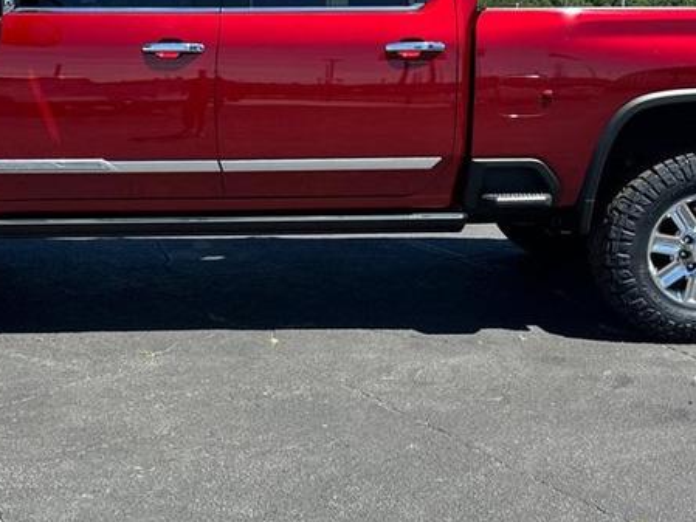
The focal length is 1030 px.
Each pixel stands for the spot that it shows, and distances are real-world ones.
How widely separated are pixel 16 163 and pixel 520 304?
2.80m

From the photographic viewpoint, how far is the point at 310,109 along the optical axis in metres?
4.58

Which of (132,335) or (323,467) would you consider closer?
(323,467)

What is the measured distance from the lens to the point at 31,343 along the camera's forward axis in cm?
471

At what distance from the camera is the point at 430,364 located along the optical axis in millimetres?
4636

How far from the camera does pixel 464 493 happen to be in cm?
339

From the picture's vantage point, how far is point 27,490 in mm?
3264

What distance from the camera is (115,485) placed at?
10.9ft

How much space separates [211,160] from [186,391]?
1062mm

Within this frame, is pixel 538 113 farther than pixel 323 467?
Yes

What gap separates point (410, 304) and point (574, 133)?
4.41 feet

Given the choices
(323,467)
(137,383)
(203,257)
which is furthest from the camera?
(203,257)

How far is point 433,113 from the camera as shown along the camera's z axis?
4692 millimetres

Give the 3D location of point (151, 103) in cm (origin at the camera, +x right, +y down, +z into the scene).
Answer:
(-86, -69, 444)

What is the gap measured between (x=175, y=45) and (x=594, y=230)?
2.21 metres

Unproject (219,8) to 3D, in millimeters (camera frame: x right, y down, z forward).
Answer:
(-572, -1124, 4506)

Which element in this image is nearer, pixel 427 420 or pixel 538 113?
pixel 427 420

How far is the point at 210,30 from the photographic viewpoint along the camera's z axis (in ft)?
14.6

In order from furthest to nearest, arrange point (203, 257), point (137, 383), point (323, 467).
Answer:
point (203, 257) → point (137, 383) → point (323, 467)

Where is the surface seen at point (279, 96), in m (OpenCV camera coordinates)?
(-0.30, -0.73, 4.54)

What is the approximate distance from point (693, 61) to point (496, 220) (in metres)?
1.14

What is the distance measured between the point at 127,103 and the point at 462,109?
4.97 feet

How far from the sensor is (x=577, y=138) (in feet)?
15.8
